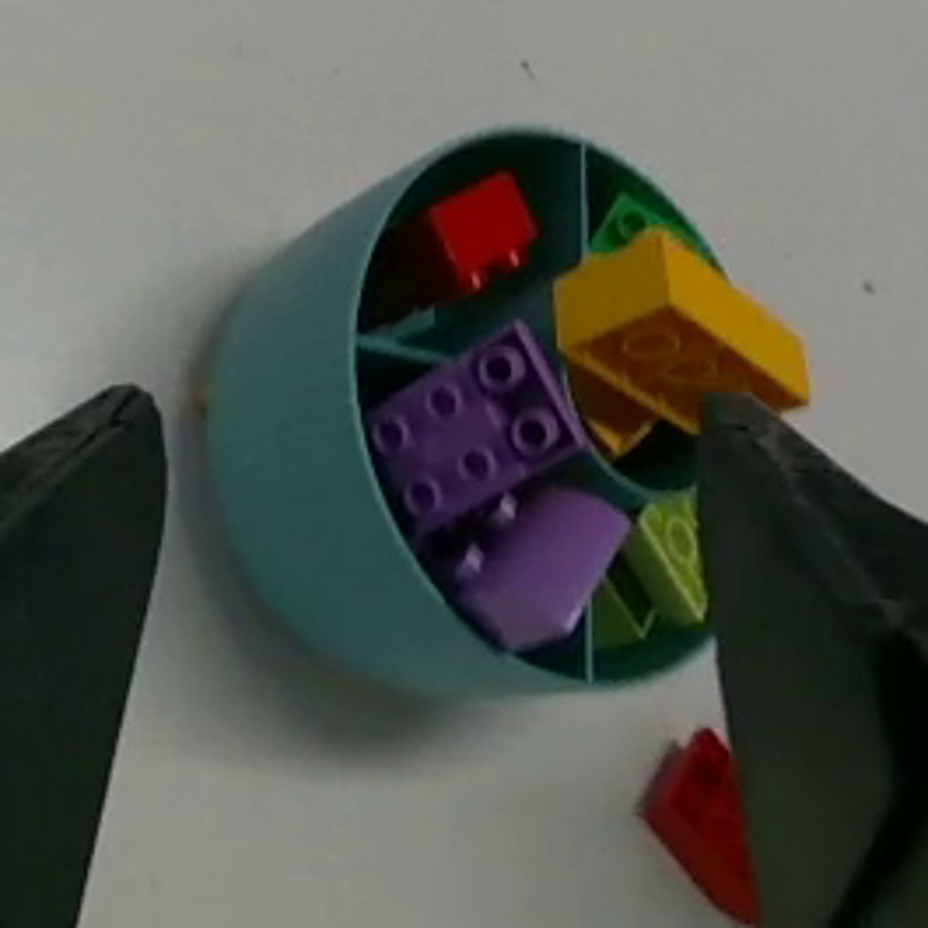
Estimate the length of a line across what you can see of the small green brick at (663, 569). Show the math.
True size ≈ 3.0 cm
Edges: (655, 502), (670, 616)
Size in the image = √((670 − 655)² + (616 − 502)²) = 115 px
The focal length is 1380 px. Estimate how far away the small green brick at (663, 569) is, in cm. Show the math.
Depth = focal length × true size ÷ size in the image = 1380 × 3.0 ÷ 115 = 36.0 cm
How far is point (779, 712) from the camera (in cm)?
10.9
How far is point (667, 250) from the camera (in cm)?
30.7
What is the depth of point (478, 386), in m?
0.313
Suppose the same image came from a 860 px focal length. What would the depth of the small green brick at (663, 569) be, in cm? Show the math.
Depth = focal length × true size ÷ size in the image = 860 × 3.0 ÷ 115 = 22.4 cm
